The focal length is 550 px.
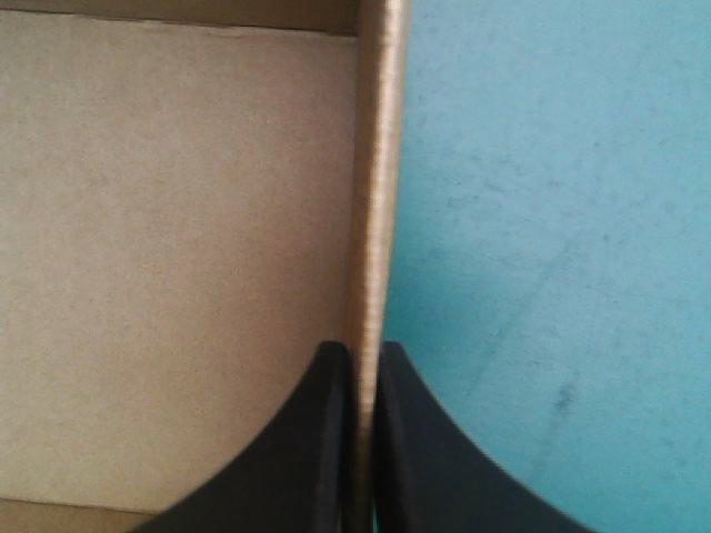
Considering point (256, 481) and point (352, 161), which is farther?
point (352, 161)

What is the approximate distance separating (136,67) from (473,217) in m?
0.12

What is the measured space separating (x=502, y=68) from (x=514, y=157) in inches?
1.12

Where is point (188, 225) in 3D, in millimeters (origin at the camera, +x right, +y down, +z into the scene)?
(-55, -5, 181)

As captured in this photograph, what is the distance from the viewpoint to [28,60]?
0.570ft

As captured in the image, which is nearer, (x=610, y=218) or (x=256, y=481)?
(x=256, y=481)

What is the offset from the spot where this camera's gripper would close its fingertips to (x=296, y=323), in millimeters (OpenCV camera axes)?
(-21, -4, 64)

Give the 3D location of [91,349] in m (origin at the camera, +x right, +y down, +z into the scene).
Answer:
(-0.090, 0.037, 0.190)

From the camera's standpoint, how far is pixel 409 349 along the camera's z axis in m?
0.19

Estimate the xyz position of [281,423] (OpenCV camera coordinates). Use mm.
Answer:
(-11, 28, 86)

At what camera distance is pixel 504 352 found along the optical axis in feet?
0.61

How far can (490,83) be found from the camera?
17.7 cm

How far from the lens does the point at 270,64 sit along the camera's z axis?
171mm

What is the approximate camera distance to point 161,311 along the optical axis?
0.19 meters

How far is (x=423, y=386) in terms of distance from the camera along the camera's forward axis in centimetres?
9.9

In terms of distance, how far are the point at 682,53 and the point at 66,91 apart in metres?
0.19

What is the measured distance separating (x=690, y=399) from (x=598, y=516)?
0.05 m

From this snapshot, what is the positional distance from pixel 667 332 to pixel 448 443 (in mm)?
135

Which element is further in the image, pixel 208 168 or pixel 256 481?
pixel 208 168

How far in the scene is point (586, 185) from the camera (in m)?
0.18

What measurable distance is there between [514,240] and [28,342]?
0.17 m

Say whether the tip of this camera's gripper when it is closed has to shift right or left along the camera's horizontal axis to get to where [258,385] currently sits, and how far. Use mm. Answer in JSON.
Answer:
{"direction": "left", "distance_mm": 34}

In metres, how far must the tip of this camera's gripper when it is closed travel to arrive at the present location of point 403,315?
0.07

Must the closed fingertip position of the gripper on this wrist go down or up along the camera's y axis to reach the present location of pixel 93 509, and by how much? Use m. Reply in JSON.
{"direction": "down", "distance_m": 0.063}

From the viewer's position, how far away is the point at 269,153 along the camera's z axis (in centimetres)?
17.6
